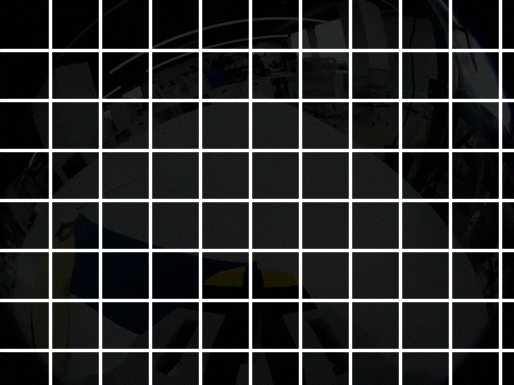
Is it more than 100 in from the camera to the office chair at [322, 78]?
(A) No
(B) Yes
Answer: A
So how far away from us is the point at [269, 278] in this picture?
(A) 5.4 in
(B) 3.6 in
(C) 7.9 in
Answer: B
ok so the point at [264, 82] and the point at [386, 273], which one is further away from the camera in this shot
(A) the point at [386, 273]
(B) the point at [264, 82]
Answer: B
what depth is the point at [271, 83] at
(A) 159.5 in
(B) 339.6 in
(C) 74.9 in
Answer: C
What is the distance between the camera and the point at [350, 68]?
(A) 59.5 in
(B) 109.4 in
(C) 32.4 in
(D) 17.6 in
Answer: B
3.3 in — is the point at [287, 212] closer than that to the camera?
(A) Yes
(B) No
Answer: B
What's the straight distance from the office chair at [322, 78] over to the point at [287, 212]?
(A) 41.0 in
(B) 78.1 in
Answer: B
